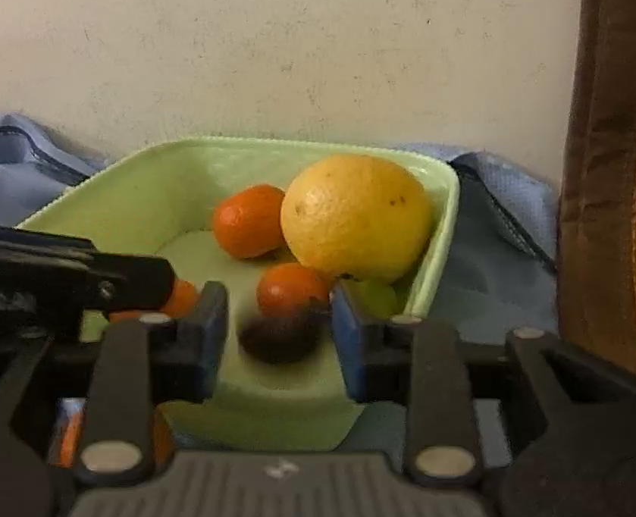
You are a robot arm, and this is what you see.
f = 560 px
### Check which of pixel column 34, row 142 and pixel column 128, row 235 is farther from the camera.
pixel column 34, row 142

### Pixel column 606, row 300 — depth (centimetres)?
22.1

### is pixel column 324, row 20 closer than 20 cm to the camera
Return a boolean.
false

### Tell me which of pixel column 0, row 277 and pixel column 219, row 251 is more distant from the lens.
pixel column 219, row 251

### Work out how far pixel column 87, row 173 is from the camera's viewpoint. Answer in centimetres.
32.3

### I need the actual distance from pixel column 324, row 20 to pixel column 87, row 173, not the on-screen one. Answer in centimetres.
17.5

